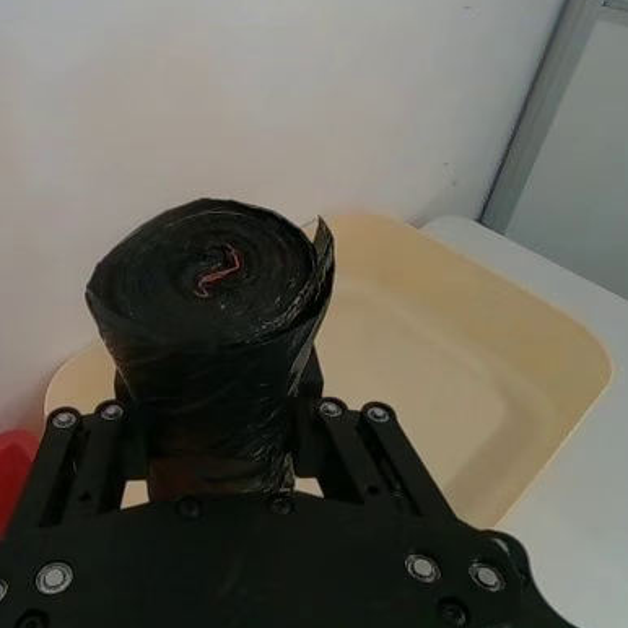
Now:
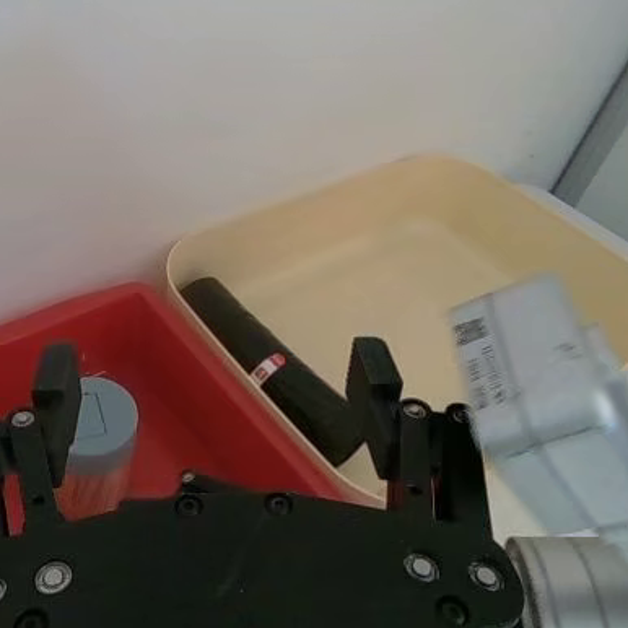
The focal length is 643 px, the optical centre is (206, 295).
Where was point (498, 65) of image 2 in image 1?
[396, 109]
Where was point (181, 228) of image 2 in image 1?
[60, 354]
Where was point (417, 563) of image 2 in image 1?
on the gripper
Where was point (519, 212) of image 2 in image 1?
[440, 264]
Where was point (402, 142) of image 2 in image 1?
[305, 206]
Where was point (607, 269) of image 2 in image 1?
[539, 319]
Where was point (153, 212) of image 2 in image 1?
[20, 349]
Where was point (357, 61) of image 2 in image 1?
[230, 142]
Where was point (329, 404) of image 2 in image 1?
hidden
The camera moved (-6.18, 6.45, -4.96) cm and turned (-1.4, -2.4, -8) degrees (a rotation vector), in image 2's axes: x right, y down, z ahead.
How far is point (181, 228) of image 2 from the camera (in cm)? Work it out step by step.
Same point in image 1: (60, 354)
Lens distortion: small
Corrected for the turn = (60, 354) rotated by (1.4, 2.4, 8) degrees = (83, 319)
Shift in x = 83 - 181 = -98 px
Pixels from centre = 83 - 206 = -123 px
Depth = (focal length * move right - pixels from centre * move ahead) / shift = (643 * (-6.18) - (-123) * (-4.96)) / (-98) = (-3973.74 - 610.08) / (-98) = -4583.82 / (-98) = 46.8 cm
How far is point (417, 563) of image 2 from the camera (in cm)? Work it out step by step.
Same point in image 1: it moves with the camera, so can't triangulate
Estimated depth ≈ 10.7 cm
